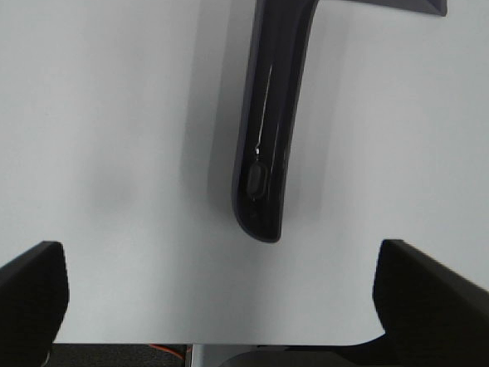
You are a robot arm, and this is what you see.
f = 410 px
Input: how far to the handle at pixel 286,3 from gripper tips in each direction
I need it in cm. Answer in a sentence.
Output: In the end effector's own frame, reaching the handle at pixel 286,3 takes a move of 3.9 cm to the right, 7.4 cm up and 14.7 cm forward.
